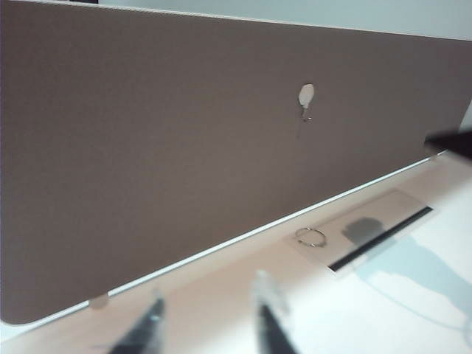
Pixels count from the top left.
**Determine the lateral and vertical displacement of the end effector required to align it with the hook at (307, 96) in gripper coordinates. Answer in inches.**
Right: 4.0 inches / down: 2.2 inches.

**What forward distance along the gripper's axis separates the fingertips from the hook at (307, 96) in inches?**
16.9 inches.

